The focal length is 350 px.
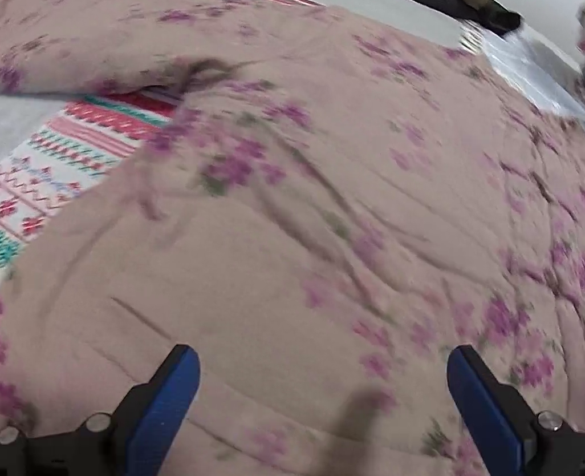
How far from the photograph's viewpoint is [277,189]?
16.8 cm

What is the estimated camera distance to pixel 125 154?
19.5 centimetres

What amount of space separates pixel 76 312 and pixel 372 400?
0.12 metres

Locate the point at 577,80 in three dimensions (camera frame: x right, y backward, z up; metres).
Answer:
(0.643, -0.546, 0.382)

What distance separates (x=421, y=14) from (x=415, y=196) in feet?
1.56

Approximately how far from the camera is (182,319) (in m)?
0.13

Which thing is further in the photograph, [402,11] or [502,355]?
[402,11]

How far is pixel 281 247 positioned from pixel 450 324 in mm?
89

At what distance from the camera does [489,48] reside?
1.570 ft

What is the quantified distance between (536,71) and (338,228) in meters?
0.63

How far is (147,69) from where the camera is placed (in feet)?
0.65

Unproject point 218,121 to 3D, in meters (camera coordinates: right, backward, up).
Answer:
(-0.039, -0.174, 0.061)

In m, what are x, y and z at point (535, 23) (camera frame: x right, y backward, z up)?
(1.219, -1.234, 1.152)

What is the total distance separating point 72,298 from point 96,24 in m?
0.25

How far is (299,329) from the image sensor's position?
5.35 inches

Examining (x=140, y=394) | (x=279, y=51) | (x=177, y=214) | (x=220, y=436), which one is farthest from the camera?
(x=279, y=51)

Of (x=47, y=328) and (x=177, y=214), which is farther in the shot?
(x=177, y=214)

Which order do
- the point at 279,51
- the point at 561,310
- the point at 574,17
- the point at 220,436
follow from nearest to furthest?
the point at 220,436
the point at 561,310
the point at 279,51
the point at 574,17

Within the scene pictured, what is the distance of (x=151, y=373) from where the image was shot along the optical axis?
11.2 centimetres

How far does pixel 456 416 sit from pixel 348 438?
5.4 cm

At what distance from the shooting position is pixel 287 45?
0.810 ft

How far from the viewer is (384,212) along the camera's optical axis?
0.18m

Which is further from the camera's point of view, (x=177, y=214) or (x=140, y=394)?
(x=177, y=214)
